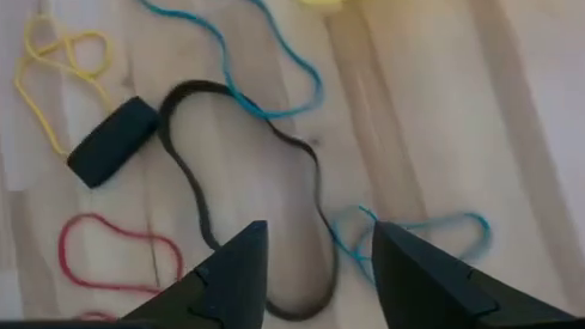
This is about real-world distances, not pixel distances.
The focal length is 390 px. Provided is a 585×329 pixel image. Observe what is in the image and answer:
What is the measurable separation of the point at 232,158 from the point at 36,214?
12.3 centimetres

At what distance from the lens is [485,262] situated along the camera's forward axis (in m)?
0.203

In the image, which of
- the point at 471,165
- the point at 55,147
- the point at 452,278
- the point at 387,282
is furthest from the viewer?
the point at 55,147

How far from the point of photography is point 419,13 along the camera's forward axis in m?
0.225

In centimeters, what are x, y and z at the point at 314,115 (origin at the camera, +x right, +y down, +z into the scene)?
(1.2, -2.8, 22.2)

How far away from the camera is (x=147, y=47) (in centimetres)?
23.6

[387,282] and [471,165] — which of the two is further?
[471,165]

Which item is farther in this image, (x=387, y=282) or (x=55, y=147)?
(x=55, y=147)

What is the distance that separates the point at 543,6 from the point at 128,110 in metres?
0.240

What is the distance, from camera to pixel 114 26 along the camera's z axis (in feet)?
0.787

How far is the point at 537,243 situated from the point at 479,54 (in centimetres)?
10.7

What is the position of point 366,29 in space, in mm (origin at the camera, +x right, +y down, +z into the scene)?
(43, -78, 226)

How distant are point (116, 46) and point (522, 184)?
9.72 inches

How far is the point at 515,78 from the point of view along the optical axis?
0.705 ft

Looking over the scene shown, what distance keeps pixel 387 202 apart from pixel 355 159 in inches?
1.14

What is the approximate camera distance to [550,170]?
207 mm

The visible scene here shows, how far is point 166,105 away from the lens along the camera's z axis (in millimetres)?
229

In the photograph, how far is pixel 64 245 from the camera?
22.3cm

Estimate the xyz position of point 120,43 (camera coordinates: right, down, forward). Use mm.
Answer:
(-105, -74, 238)

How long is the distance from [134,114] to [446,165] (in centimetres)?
17.5

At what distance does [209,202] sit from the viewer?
220mm

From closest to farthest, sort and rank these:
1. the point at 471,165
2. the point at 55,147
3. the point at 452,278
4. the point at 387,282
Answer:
the point at 452,278, the point at 387,282, the point at 471,165, the point at 55,147
